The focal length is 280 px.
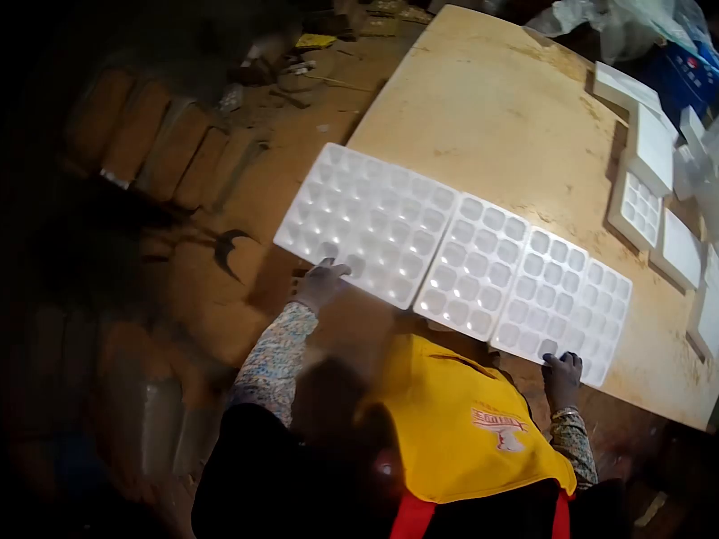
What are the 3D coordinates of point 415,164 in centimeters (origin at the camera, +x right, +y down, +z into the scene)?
(14.8, -28.2, 69.7)

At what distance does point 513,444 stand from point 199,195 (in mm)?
1822

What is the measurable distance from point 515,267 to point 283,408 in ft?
1.75

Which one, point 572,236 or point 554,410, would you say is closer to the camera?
point 554,410

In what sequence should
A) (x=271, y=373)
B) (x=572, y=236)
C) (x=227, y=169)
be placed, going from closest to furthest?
(x=271, y=373), (x=572, y=236), (x=227, y=169)

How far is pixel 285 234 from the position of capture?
2.239ft

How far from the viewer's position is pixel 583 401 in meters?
1.13

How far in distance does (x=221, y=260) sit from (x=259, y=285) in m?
0.29

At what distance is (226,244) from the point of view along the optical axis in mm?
1511

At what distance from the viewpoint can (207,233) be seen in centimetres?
150.0

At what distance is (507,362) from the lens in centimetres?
115.7

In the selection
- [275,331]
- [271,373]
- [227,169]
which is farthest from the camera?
[227,169]

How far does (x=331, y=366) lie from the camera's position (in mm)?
1392

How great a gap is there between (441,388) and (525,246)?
1.264 ft

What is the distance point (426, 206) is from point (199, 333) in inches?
55.24

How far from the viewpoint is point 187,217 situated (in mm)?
1503

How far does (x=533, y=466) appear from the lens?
16.9cm

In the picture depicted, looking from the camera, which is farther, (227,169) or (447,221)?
(227,169)

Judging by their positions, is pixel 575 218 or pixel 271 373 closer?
pixel 271 373

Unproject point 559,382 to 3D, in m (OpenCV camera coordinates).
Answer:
(0.415, 0.243, 0.431)

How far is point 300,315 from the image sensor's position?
0.48 metres

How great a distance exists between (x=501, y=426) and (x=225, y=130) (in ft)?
5.74

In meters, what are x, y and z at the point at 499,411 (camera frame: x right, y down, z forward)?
(0.180, 0.189, 0.296)
